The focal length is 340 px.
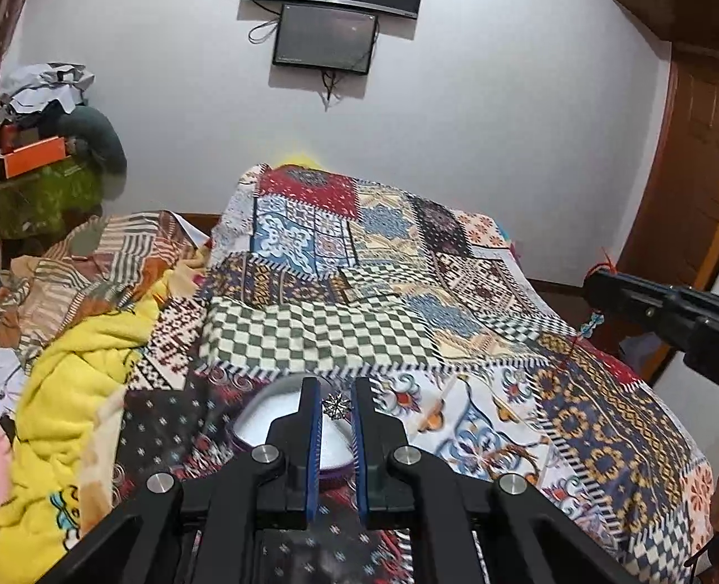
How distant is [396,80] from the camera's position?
1.29m

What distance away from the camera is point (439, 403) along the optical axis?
319 millimetres

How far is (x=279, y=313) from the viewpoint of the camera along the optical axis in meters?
0.39

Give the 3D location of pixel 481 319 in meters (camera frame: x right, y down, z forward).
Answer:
(0.222, 0.049, 0.593)

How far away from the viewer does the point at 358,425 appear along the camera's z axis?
9.4cm

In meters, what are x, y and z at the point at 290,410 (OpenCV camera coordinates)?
(-0.057, 0.100, 0.273)

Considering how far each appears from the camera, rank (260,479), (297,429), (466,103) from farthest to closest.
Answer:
1. (466,103)
2. (297,429)
3. (260,479)

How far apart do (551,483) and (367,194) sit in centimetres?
75.6

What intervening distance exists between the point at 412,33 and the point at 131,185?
58.92 inches

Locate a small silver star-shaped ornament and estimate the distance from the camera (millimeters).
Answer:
(337, 406), 285 millimeters

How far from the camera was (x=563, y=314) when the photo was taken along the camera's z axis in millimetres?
1831

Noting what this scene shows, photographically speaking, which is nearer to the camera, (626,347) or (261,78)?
(261,78)

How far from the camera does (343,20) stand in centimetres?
105.9

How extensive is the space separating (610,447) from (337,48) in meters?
1.47

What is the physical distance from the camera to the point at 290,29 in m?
1.06

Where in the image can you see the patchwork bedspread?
(391, 288)

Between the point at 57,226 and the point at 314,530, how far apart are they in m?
1.48

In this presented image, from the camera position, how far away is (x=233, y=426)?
23.1 cm

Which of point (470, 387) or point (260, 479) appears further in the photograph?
point (470, 387)
